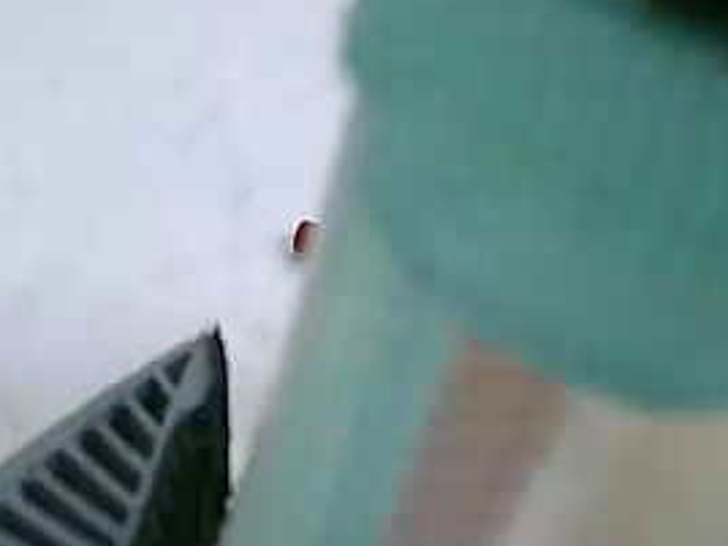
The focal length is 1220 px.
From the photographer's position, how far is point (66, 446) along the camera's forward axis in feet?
0.365

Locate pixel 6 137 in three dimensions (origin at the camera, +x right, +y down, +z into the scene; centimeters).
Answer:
(-11.6, -4.4, 39.1)

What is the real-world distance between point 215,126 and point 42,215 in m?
0.064

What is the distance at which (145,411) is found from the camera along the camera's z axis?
11.8 centimetres

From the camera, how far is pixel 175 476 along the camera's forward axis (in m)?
0.112

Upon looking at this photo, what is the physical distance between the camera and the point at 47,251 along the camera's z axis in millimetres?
360

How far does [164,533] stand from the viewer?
0.107m

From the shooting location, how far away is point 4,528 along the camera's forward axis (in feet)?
0.332

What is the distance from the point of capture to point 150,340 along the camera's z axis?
1.117 ft

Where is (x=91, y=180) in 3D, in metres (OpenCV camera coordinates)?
(-0.085, -0.029, 0.379)

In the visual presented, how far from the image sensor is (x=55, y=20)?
42.9cm

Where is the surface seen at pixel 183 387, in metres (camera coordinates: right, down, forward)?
(-0.018, 0.011, 0.123)

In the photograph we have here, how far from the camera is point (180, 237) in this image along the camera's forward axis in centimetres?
36.5

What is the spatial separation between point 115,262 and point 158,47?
99 millimetres
